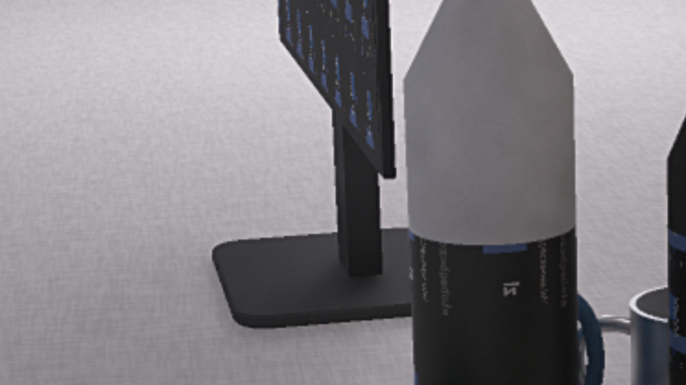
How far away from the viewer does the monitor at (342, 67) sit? 4.9 ft
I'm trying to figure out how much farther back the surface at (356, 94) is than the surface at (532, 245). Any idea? 1.0 ft
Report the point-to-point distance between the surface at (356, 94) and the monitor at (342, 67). 0.2 ft
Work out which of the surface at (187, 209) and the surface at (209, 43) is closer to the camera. the surface at (187, 209)
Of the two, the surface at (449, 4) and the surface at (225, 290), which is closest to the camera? the surface at (449, 4)
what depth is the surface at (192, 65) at 8.5 ft
